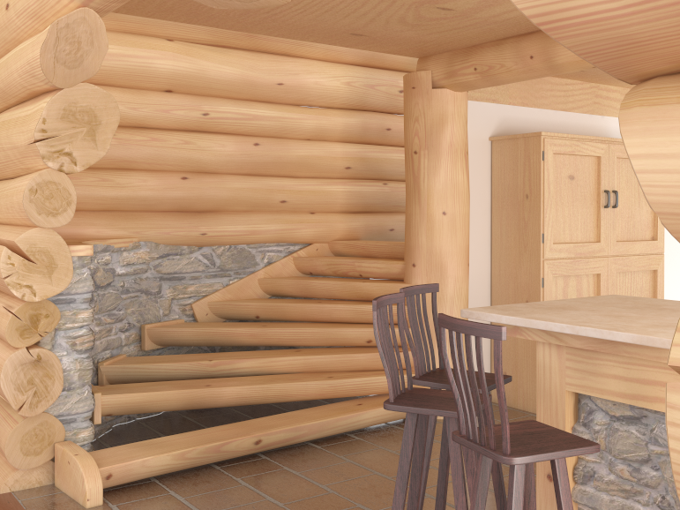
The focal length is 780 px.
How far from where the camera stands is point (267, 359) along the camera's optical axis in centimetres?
624

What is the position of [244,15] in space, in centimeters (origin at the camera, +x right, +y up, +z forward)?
(-64, 160, 517)

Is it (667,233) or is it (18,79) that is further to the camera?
(667,233)

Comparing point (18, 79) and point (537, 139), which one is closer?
point (18, 79)

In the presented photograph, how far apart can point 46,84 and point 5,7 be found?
690 millimetres

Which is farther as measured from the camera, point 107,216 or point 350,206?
point 350,206

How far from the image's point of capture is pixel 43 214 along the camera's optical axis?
474 centimetres

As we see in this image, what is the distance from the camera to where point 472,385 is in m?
2.89

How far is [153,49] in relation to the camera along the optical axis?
6.39 m

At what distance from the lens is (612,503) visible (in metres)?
3.31

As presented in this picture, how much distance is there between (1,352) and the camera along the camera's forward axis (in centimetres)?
489

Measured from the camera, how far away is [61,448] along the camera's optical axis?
4.85 metres

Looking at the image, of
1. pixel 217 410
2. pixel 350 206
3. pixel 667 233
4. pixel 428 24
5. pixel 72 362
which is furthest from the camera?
pixel 667 233

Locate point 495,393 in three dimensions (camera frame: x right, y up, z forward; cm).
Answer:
(140, -125, 716)

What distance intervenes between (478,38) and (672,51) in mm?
4830

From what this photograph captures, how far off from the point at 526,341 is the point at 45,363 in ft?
13.0

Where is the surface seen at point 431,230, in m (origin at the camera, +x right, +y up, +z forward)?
(0.77, 0.21, 6.57)

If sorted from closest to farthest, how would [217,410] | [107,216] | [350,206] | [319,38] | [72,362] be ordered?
1. [72,362]
2. [319,38]
3. [107,216]
4. [217,410]
5. [350,206]

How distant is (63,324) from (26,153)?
43.2 inches

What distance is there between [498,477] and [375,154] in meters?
4.28

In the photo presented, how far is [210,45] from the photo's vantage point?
22.5ft

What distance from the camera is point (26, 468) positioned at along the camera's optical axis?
4852 millimetres

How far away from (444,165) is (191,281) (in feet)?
7.96
